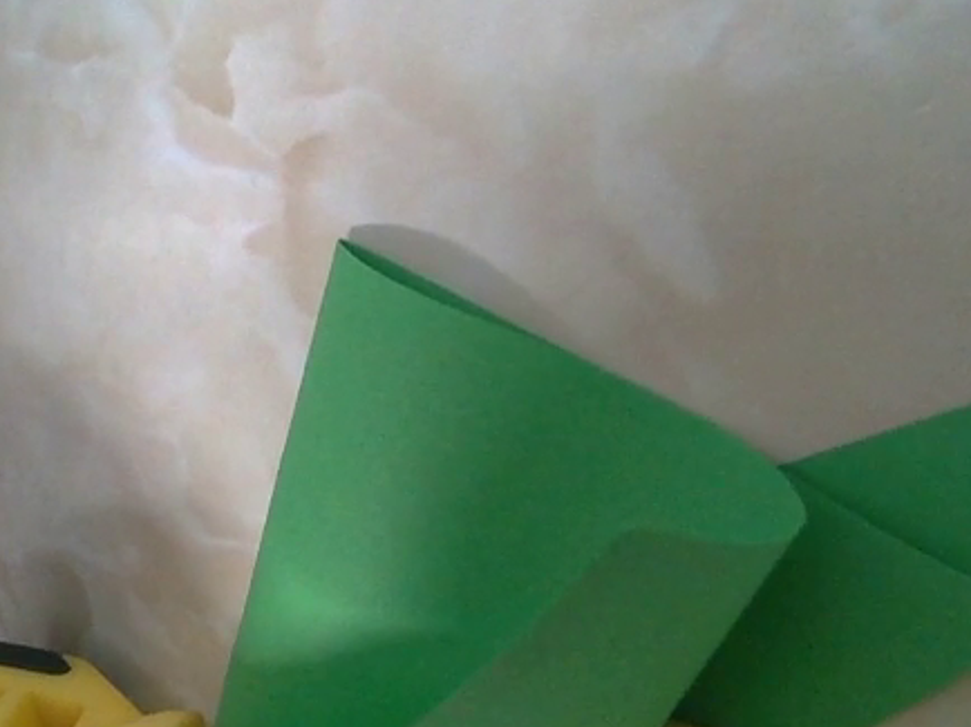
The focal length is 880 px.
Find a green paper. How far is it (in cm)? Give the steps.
Position in the image: (920, 573)
Edges: (790, 466), (900, 709)
Span in pixels = √((900 − 790)² + (709 − 466)²) = 267 px
True span ≈ 2.2 cm
Depth = focal length × true span / span in pixels = 880 × 2.2 / 267 = 7.3 cm
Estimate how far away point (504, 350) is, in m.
0.092
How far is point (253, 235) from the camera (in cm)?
11.8
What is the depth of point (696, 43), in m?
0.077
